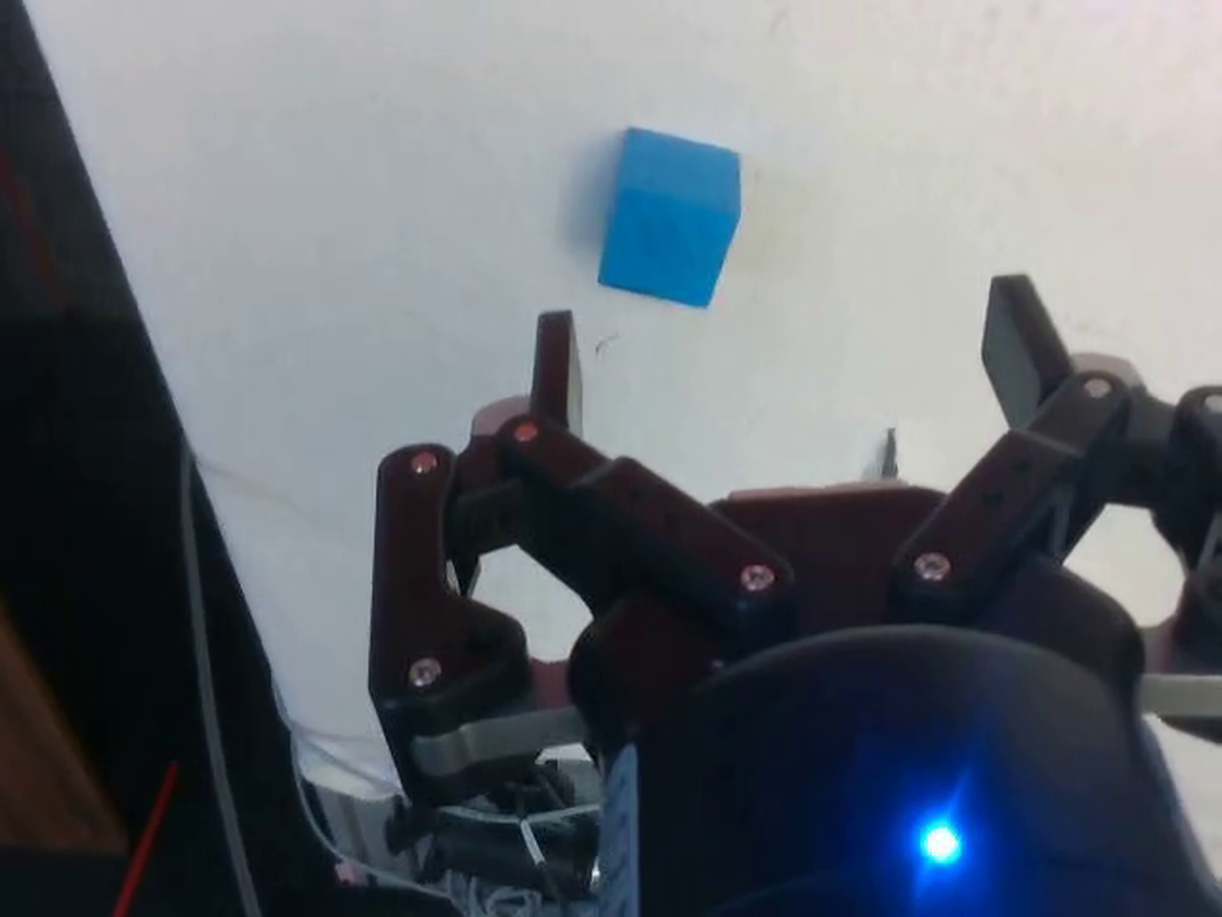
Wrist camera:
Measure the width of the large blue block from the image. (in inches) For the large blue block, the width is 1.9 in.
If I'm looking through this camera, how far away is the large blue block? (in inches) The camera is separated from the large blue block by 18.0 in.
